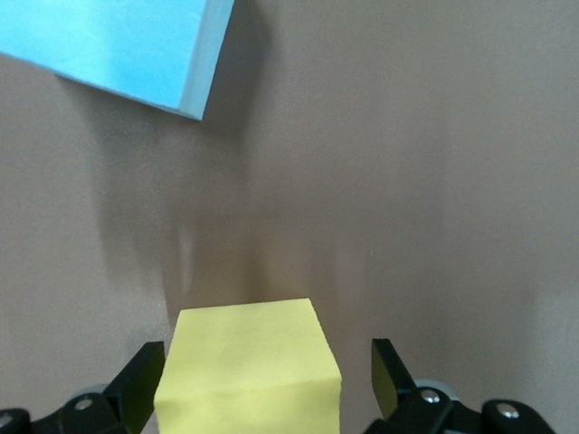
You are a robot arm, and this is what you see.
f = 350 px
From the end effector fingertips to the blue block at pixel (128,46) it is 13.2 cm.
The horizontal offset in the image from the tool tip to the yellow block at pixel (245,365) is 0.5 cm left.
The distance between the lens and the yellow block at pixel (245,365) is 12.0 cm.
